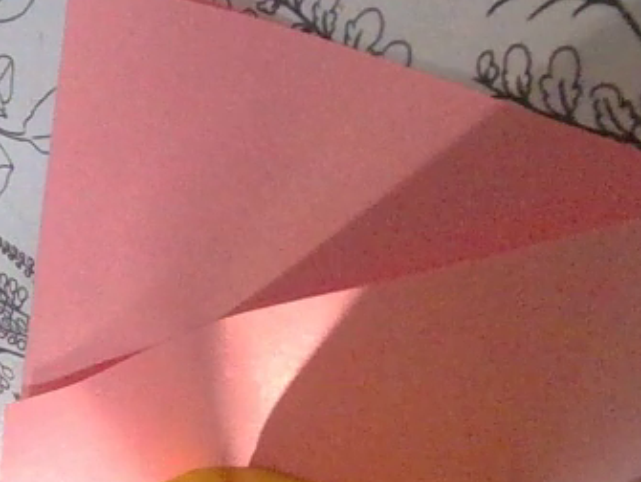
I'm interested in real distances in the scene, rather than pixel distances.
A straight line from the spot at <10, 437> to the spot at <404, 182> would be 7.5cm long.
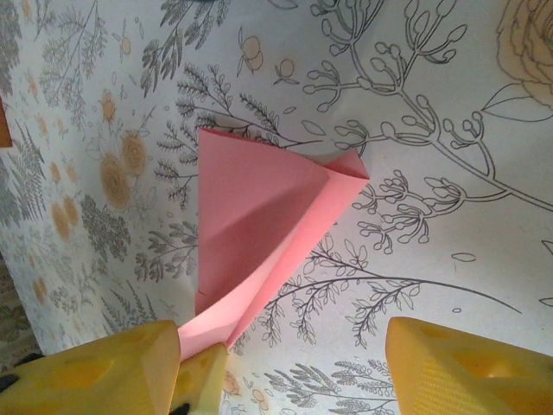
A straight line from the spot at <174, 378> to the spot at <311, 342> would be 8.6cm long.
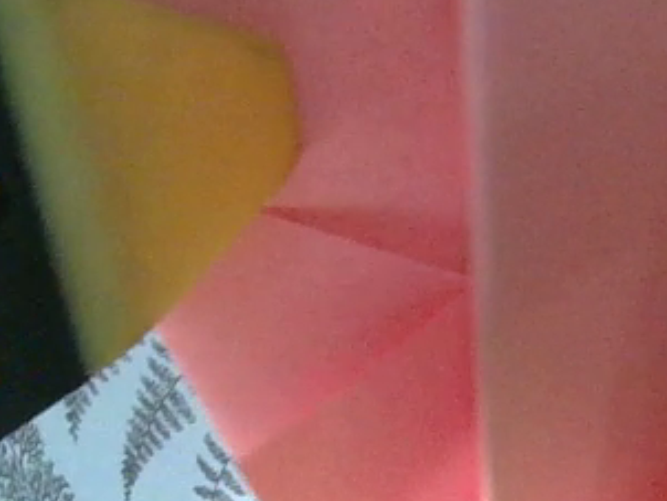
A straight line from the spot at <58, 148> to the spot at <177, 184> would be 1.3cm long.
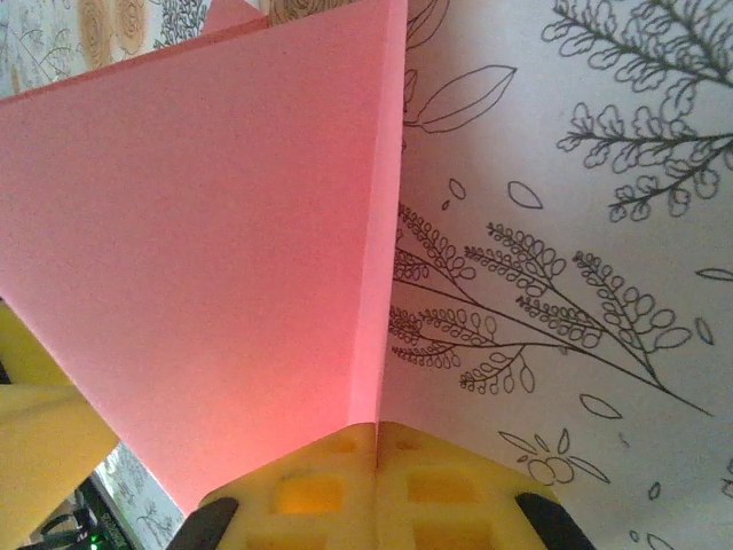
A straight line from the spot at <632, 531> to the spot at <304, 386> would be 6.5cm long.
